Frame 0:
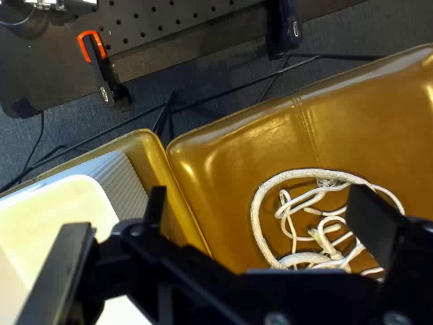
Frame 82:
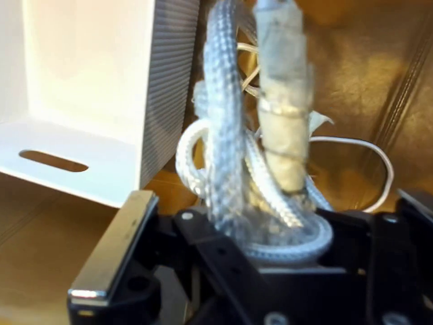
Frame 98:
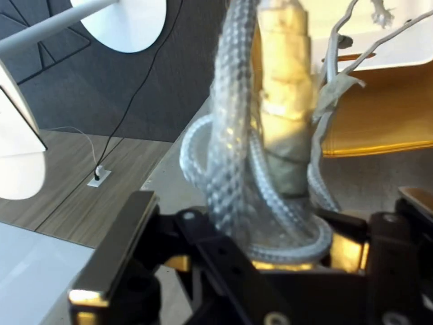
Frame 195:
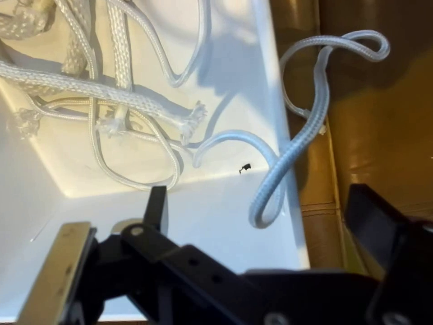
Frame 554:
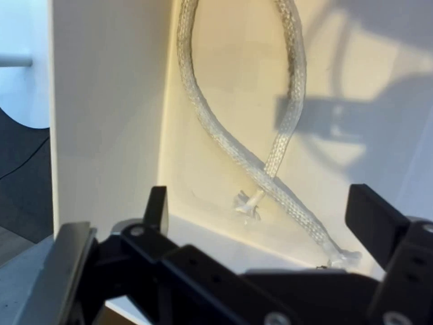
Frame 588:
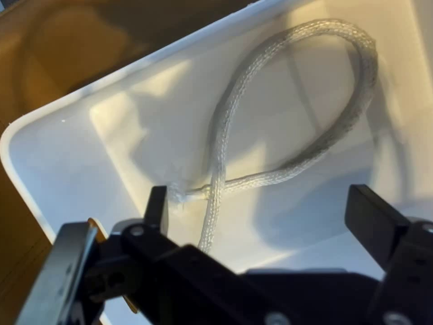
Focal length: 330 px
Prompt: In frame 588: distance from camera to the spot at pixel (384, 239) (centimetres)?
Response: About 13.1 cm

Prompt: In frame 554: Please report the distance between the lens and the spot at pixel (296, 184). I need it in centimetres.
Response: About 36.1 cm

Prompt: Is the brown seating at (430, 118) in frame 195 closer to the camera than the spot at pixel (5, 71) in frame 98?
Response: Yes

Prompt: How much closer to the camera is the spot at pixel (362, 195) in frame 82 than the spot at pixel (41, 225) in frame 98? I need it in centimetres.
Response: 124.3 cm

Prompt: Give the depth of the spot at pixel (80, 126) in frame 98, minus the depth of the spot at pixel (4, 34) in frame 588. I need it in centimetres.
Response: 199.9 cm

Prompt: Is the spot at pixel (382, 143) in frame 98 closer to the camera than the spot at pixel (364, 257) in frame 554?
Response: No

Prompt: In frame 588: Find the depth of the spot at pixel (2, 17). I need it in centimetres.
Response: About 28.8 cm

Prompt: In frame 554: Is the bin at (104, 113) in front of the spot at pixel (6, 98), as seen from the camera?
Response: Yes

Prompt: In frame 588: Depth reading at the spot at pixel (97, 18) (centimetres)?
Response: About 30.3 cm

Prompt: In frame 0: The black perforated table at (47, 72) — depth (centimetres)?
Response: About 47.5 cm

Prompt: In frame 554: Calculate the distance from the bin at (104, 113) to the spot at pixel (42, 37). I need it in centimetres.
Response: About 112.7 cm

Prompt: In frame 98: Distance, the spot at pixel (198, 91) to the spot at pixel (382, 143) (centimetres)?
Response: About 127.5 cm

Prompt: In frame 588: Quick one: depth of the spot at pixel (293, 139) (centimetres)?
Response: About 37.8 cm

